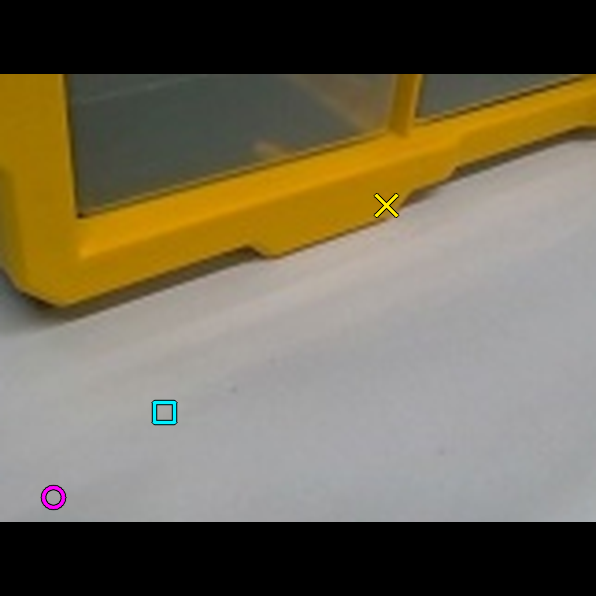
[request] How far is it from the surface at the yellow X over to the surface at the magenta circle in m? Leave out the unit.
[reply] 0.145
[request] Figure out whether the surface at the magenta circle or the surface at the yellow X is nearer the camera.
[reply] surface at the magenta circle
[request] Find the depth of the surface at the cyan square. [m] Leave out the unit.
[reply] 0.200
